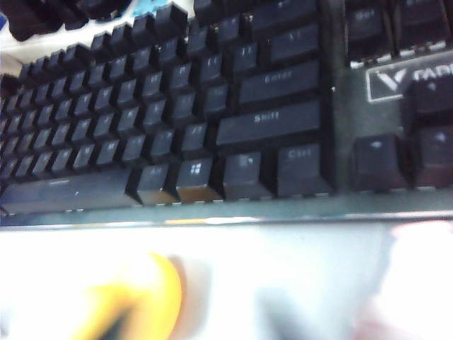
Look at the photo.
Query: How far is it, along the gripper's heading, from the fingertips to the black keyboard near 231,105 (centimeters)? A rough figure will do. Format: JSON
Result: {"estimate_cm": 8}
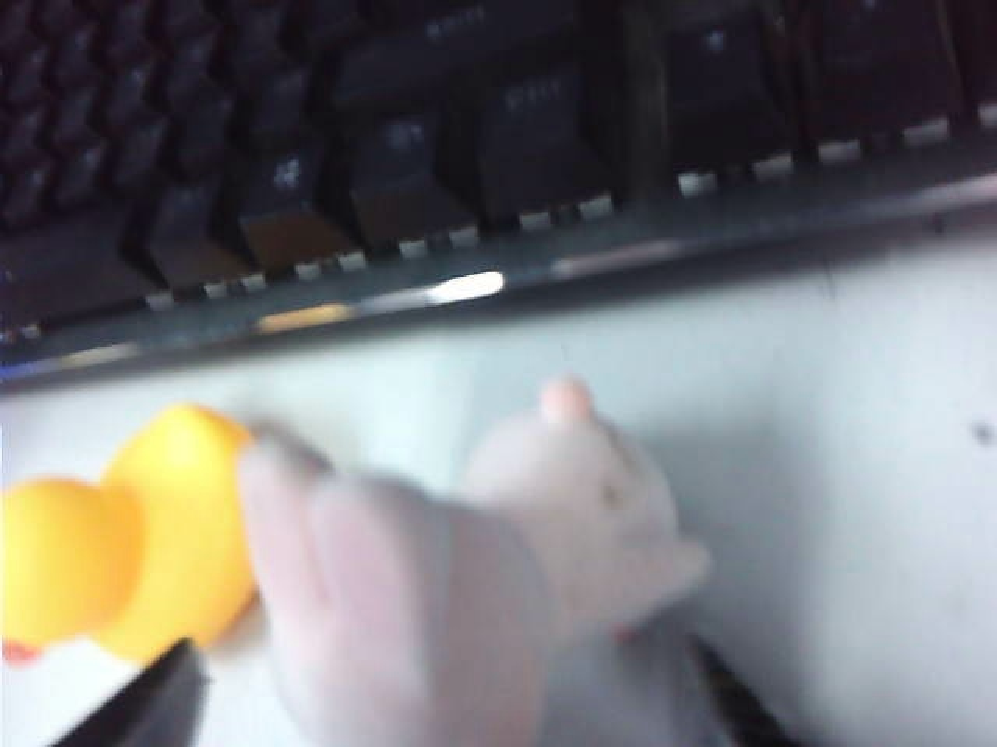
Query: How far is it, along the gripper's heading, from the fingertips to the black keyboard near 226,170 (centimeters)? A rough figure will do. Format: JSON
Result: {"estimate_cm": 7}
